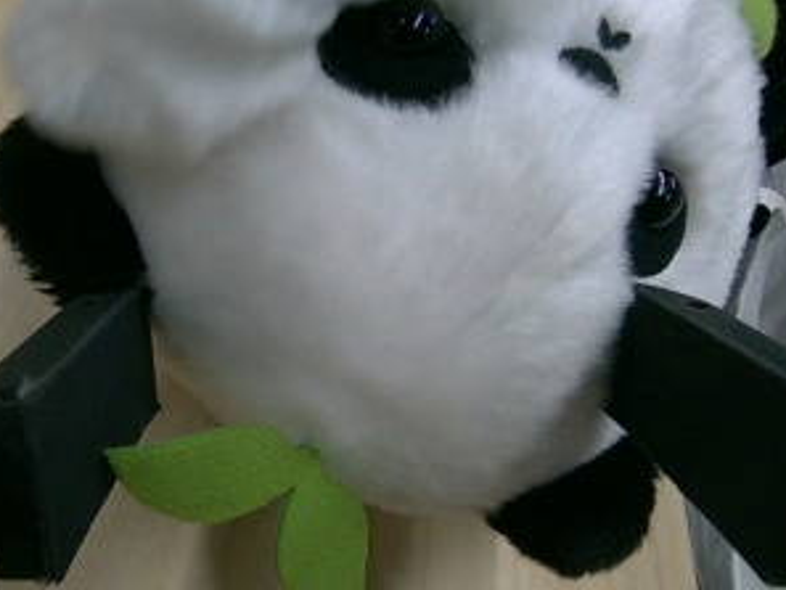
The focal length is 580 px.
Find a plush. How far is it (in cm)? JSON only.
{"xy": [398, 146], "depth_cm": 7.3}
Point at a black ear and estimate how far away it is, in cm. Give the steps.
Pixel: (575, 522)
Edge pixels: (526, 553), (651, 484)
Size in pixels = sqrt((651 - 526)**2 + (553 - 484)**2) = 143 px
Actual size ~ 2.3 cm
Depth = focal length * actual size / size in pixels = 580 * 2.3 / 143 = 9.3 cm
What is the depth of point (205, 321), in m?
0.081
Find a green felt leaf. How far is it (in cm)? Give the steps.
Pixel: (207, 477)
Edge pixels: (131, 493), (312, 457)
Size in pixels = sqrt((312 - 131)**2 + (493 - 457)**2) = 185 px
Actual size ~ 2.5 cm
Depth = focal length * actual size / size in pixels = 580 * 2.5 / 185 = 7.8 cm
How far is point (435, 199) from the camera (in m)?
0.076
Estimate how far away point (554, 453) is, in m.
0.083
